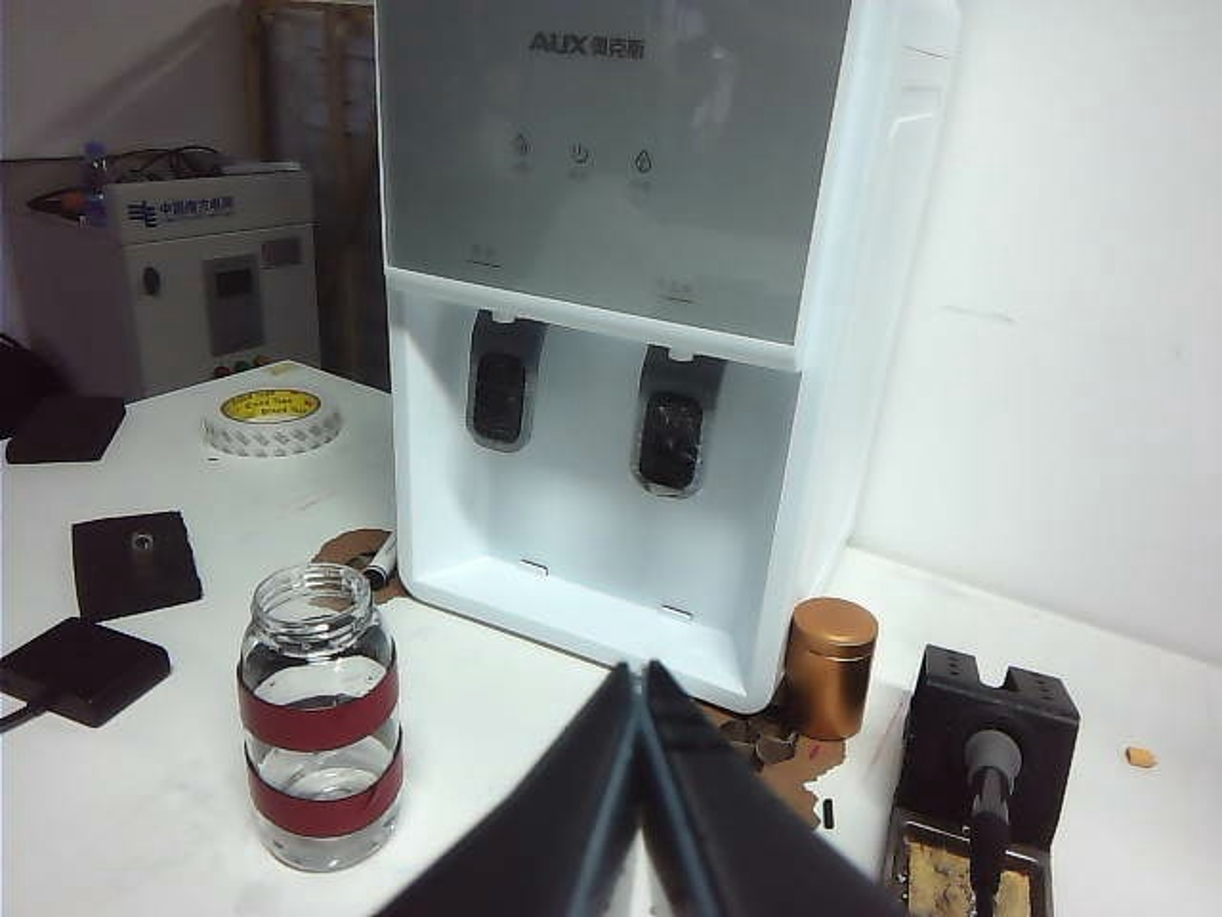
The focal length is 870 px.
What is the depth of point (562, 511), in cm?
53.1
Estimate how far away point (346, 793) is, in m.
0.36
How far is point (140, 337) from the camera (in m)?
1.72
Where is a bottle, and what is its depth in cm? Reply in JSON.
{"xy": [316, 673], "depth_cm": 34.3}
